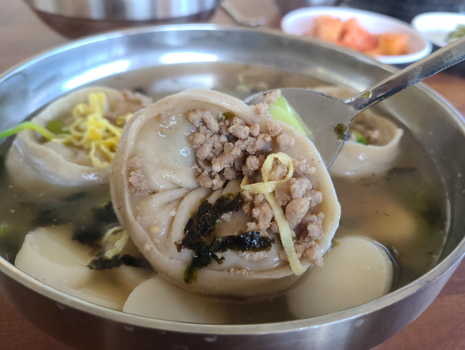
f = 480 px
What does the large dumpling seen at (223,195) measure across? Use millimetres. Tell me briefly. Close to 74 mm.
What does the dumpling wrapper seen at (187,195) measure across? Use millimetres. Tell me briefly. Something like 74 mm.
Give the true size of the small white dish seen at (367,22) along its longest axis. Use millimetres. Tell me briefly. Best guess, 96 mm.
